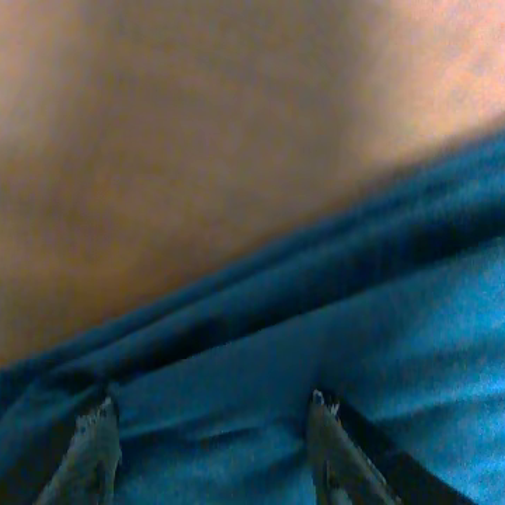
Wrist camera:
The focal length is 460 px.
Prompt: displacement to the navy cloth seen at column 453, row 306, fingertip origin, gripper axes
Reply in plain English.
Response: 2.3 in right, 0.5 in up and 0.9 in forward in the gripper frame.

